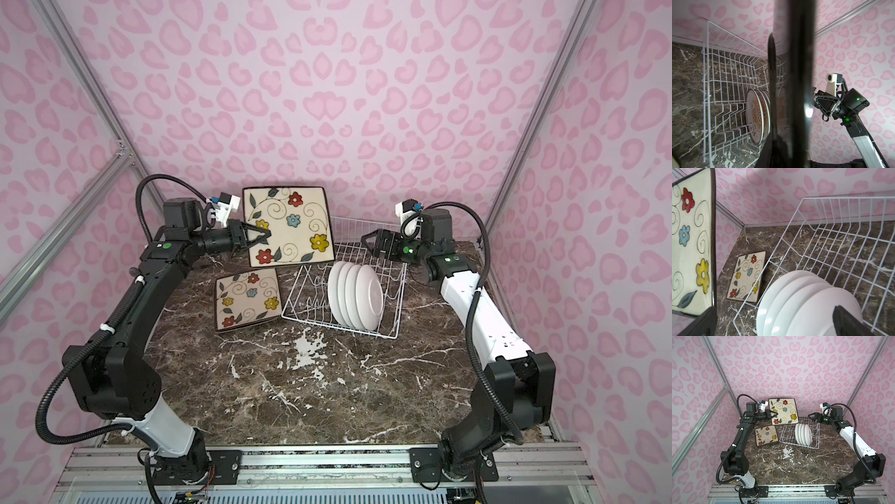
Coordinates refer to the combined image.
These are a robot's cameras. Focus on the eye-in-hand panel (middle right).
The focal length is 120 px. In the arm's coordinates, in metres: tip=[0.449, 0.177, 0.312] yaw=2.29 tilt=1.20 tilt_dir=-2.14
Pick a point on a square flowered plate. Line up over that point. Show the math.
Square flowered plate: at (683, 241)
Where the gripper would land: (826, 327)
Error right in the picture ≈ -0.171 m
Error up in the picture ≈ 0.115 m
Picture right, in the arm's axes = (cos(yaw), sin(yaw)) = (cos(2.29), sin(2.29)) = (-0.659, 0.752)
Picture up, in the arm's axes = (-sin(yaw), cos(yaw)) = (-0.752, -0.659)
Move = error right × picture right + error up × picture up = -0.171 × (-0.659, 0.752) + 0.115 × (-0.752, -0.659) = (0.026, -0.204) m
Target = tip + move = (0.449, 0.177) + (0.026, -0.204) = (0.475, -0.027) m
Length of the move = √(0.026² + (-0.204)²) = 0.206 m
Lined up already (within 0.02 m)? 0.206 ≥ 0.02, so no
